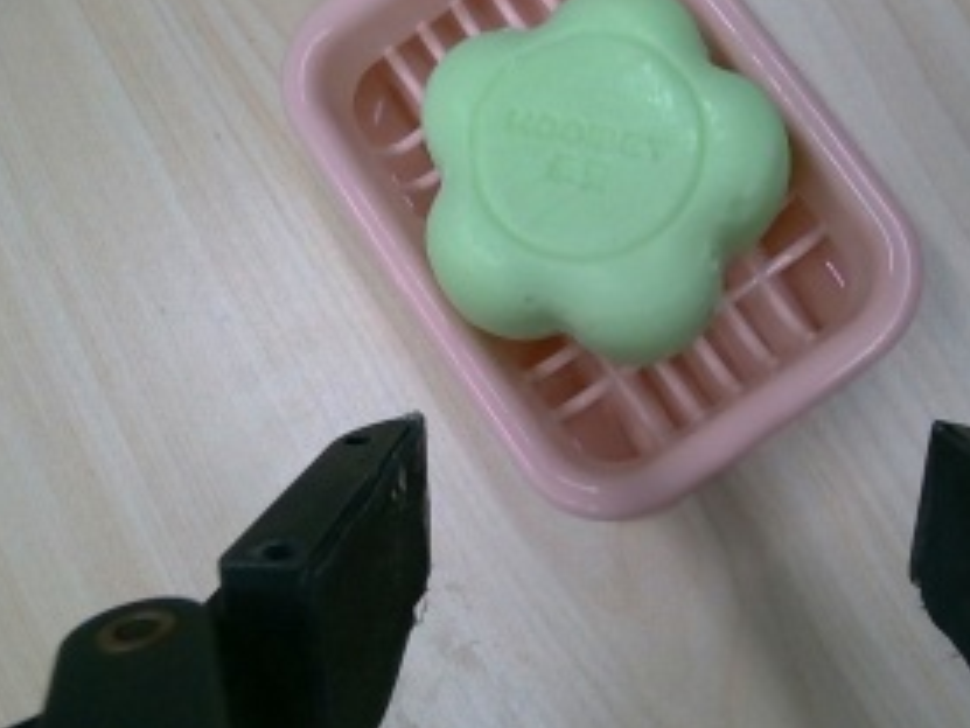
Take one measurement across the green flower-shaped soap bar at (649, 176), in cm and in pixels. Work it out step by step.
Actual span ≈ 5.7 cm
Opposite edges: (442, 176), (786, 176)
Apparent span = 786 - 442 = 344 px
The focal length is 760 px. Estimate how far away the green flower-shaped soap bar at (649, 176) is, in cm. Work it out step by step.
Distance = focal length × actual span / apparent span = 760 × 5.7 / 344 = 12.6 cm
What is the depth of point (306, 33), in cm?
15.2
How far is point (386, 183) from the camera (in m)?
0.153
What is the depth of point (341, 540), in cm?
7.0
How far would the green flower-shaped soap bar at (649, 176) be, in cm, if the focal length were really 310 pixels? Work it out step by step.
Distance = focal length × actual span / apparent span = 310 × 5.7 / 344 = 5.1 cm
